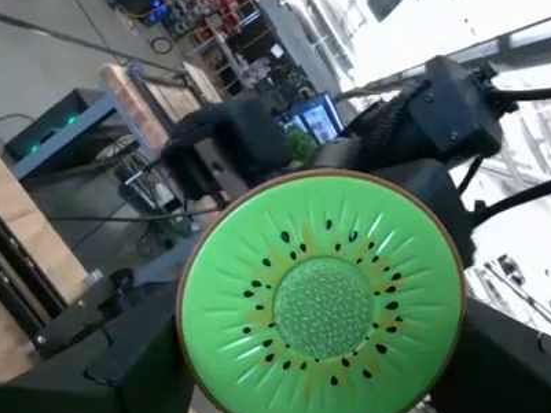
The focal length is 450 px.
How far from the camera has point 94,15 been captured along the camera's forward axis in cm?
422.5

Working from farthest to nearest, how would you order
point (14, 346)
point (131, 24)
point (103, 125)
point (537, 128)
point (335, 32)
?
1. point (131, 24)
2. point (335, 32)
3. point (537, 128)
4. point (103, 125)
5. point (14, 346)

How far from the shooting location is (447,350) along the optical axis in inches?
3.11

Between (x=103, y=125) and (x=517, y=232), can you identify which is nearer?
(x=103, y=125)

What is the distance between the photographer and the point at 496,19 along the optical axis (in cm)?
335.4

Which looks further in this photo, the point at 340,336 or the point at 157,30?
the point at 157,30

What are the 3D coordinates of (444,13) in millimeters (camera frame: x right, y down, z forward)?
(1454, -1669, 3906)

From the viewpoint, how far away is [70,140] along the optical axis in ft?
5.254

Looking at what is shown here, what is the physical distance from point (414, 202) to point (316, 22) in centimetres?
496.6

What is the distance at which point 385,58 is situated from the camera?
14.978ft

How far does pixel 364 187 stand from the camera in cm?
7.7

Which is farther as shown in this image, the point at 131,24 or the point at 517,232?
the point at 131,24

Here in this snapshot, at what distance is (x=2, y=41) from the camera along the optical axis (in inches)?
103.72

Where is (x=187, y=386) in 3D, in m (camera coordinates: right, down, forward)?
(-0.017, 0.036, 0.086)

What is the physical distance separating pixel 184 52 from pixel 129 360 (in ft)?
17.002

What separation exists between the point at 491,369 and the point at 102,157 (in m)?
2.647

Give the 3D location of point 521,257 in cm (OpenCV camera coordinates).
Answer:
(208.0, 43.3, 379.2)

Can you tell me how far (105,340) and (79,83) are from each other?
11.906 feet

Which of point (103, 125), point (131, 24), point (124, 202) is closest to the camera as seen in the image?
point (103, 125)

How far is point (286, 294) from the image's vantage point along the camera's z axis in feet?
0.250

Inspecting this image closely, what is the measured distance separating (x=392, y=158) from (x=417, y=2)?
446.7 centimetres

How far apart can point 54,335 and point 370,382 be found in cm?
56.4

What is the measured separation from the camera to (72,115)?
197.0 cm
